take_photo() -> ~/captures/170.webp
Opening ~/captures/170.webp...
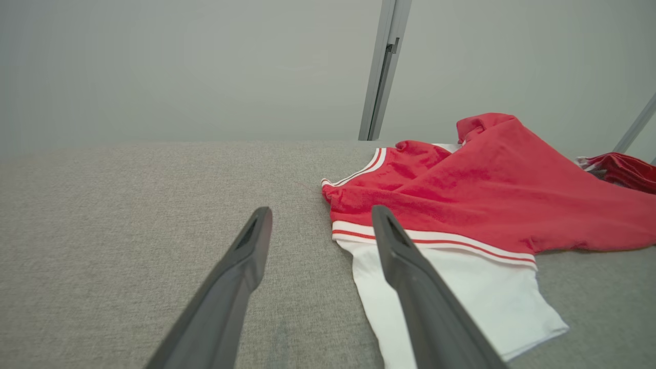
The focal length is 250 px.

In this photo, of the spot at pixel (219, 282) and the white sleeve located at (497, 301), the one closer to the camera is the spot at pixel (219, 282).
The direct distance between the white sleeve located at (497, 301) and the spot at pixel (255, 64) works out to 23.8 inches.
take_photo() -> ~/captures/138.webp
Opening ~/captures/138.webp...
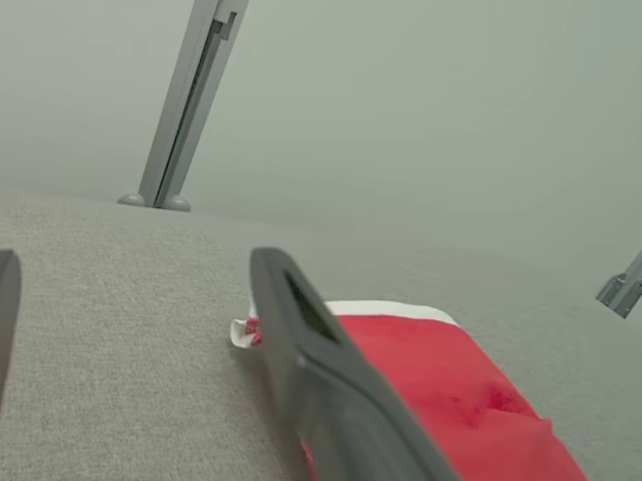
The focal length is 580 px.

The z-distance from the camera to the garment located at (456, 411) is 12.2 inches.
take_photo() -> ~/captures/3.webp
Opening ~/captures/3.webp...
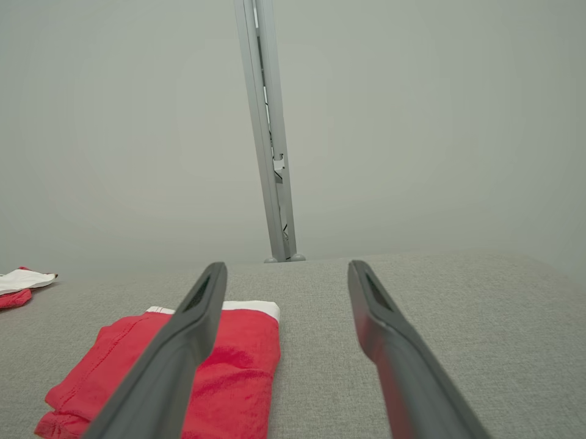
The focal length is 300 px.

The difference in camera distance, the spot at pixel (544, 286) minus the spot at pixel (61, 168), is -14.4 inches.
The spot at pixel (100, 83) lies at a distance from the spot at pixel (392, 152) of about 26.0 inches.
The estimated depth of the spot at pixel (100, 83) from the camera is 25.9 inches.
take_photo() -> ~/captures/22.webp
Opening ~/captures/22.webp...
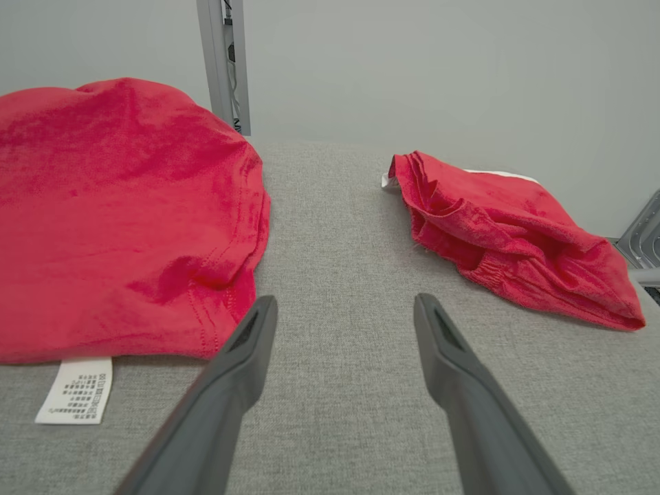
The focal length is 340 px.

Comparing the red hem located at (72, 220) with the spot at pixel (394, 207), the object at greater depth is the spot at pixel (394, 207).
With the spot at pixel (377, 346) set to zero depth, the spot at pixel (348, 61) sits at 17.0 inches.
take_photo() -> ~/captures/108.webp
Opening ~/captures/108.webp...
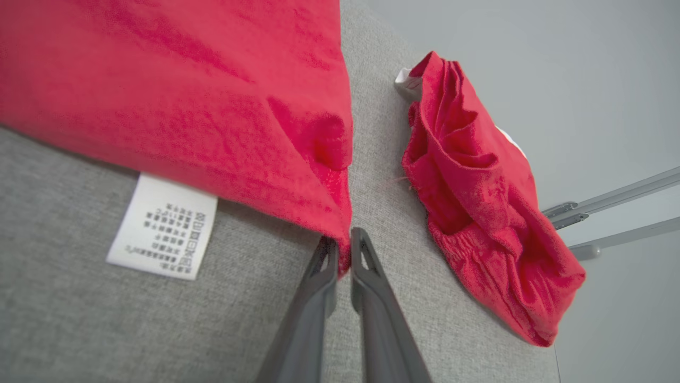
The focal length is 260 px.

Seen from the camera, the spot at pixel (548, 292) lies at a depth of 5.5 inches.
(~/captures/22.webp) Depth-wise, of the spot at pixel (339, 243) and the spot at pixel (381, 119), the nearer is the spot at pixel (339, 243).
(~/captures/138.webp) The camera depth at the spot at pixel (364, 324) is 13.9 inches.
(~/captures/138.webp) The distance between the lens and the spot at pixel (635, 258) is 53.9 inches.
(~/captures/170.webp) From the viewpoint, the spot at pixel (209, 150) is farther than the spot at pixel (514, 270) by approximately 5.3 inches.
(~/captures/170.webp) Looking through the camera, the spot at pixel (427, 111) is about 28.0 inches away.
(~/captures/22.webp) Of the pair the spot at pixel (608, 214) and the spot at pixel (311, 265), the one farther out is the spot at pixel (608, 214).
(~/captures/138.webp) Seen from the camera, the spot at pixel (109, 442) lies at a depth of 9.6 inches.
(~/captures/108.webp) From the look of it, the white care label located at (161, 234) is 3.1 inches from the camera.
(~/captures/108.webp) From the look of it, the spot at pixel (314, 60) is 5.1 inches from the camera.
